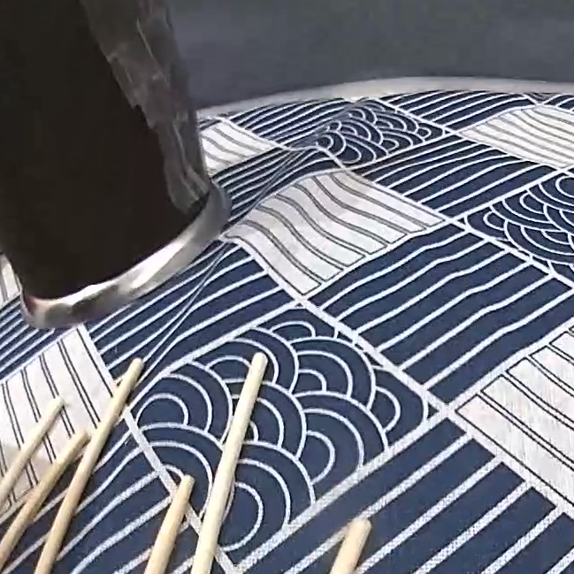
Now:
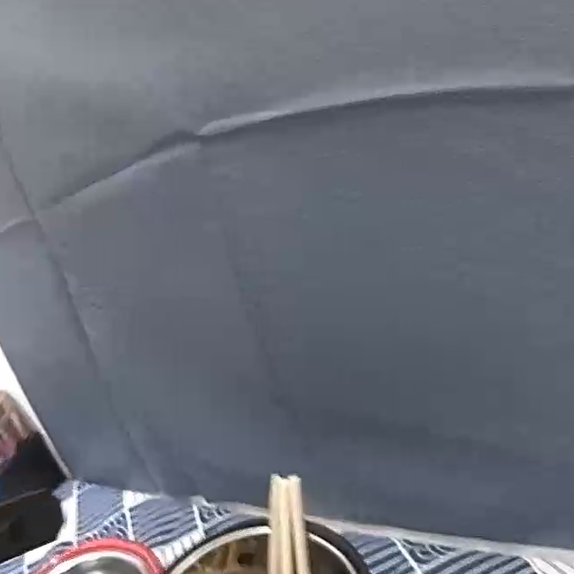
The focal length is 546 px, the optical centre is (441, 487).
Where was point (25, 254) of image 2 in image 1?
out of view
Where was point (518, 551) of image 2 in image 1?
[331, 90]
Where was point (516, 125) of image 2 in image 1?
out of view
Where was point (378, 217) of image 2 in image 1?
out of view
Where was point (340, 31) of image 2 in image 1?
out of view
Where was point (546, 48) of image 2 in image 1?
out of view
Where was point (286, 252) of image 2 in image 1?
out of view
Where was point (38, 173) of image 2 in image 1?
out of view
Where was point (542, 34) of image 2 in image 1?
out of view
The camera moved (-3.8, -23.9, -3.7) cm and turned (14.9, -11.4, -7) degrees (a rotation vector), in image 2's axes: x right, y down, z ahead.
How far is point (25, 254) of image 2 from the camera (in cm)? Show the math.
Match in image 1: out of view, so can't triangulate
Depth ≈ 32.5 cm
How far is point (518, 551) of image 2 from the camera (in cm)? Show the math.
Match in image 1: (331, 90)
Lens distortion: too large to triangulate
Depth ≈ 40.1 cm
